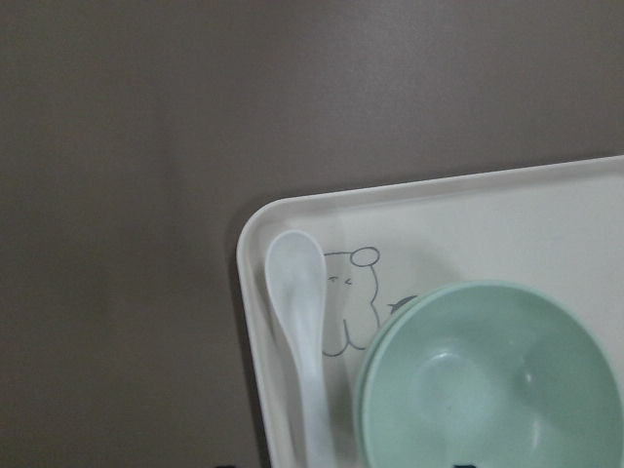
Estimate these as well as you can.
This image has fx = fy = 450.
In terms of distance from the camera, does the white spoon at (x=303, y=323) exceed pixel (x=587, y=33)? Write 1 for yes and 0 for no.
0
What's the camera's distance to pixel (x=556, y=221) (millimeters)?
309 millimeters
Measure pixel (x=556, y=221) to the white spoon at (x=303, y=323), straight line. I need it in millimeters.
188 millimeters
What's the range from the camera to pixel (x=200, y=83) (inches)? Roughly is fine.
11 inches
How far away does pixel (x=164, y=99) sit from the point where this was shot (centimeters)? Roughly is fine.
28 centimeters
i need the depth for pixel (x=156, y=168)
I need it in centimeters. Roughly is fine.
27 centimeters
